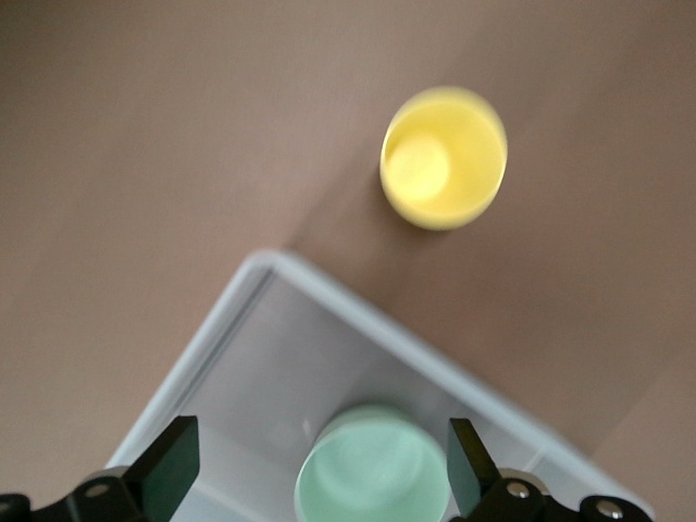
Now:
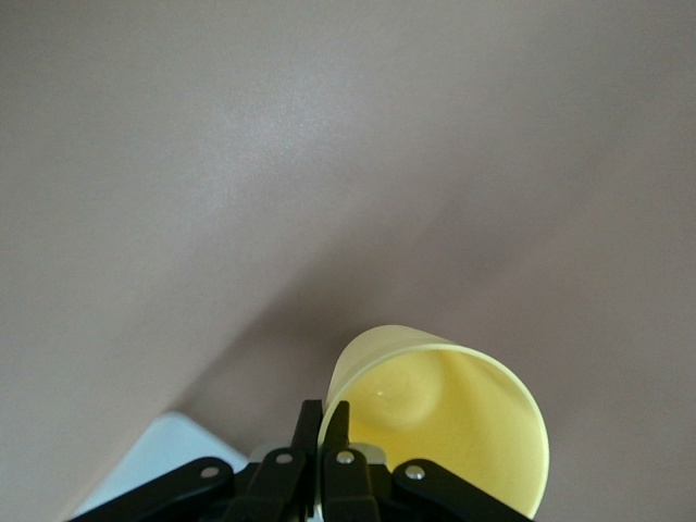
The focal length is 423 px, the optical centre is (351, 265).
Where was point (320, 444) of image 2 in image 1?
on the gripper
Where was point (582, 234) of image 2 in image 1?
[618, 69]
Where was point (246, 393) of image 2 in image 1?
[339, 229]
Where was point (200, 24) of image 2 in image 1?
out of view
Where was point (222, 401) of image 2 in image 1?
[321, 237]
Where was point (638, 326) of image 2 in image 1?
[680, 152]
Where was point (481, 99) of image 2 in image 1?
out of view
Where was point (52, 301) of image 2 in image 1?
[189, 161]
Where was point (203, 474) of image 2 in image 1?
on the gripper
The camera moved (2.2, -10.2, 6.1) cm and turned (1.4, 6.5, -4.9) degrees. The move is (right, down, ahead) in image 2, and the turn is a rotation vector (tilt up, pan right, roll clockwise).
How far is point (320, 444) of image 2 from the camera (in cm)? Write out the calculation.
Match in image 1: it moves with the camera, so can't triangulate
Depth ≈ 13.0 cm
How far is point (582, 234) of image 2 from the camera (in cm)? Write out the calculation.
Match in image 1: (618, 69)
Lens distortion: small
With the camera's turn undone = (618, 69) rotated by (-1.4, -6.5, 4.9) degrees = (567, 113)
Disparity in y = 113 − 234 = -121 px
Pixels from centre = 113 − 265 = -152 px
Depth = (focal length × move down − pixels from centre × move ahead) ÷ disparity = (423 × (-10.2) − (-152) × 6.1) ÷ (-121) = (-4314.6 − (-927.2)) ÷ (-121) = -3387.4 ÷ (-121) = 28.0 cm
